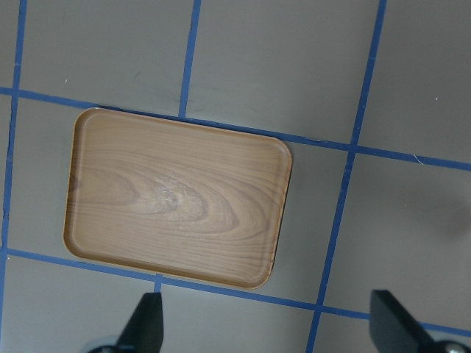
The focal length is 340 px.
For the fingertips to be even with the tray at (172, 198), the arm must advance 33.4 cm.
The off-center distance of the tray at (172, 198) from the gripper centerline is 10.9 cm to the left.
